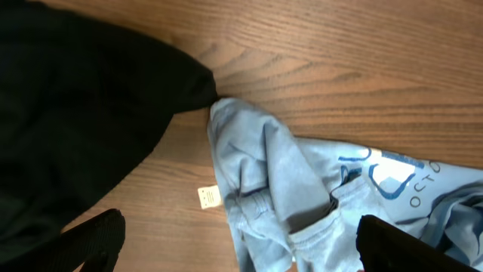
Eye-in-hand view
Comparing the gripper with the blue fabric at (300,184), is the gripper the one farther to the right?
no
Direction check: does moving the blue fabric at (300,184) to the little white tag mean going left or right in the image?
left
